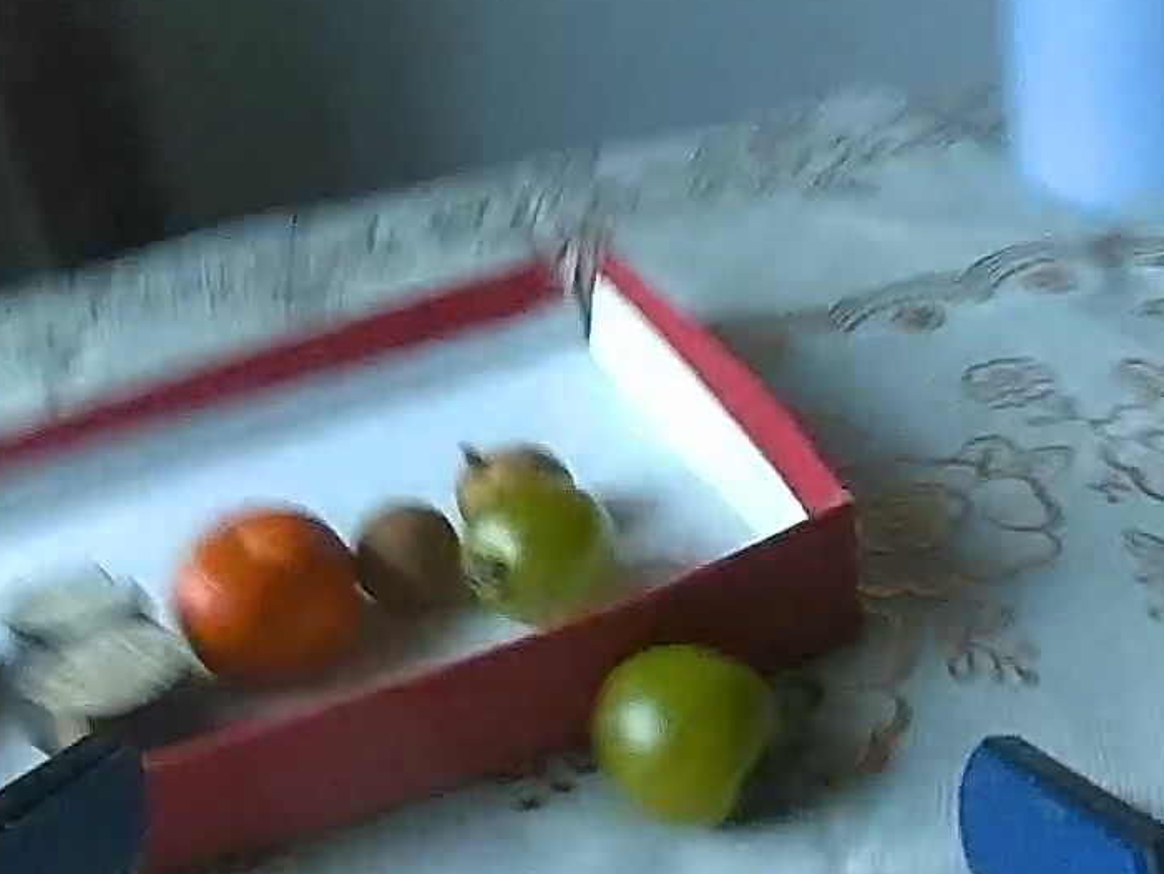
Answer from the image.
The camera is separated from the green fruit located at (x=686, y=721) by 213 mm.
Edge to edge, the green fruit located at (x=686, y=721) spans 32 mm.
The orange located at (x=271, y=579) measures 42 mm across.
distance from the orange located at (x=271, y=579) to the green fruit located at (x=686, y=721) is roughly 107 mm
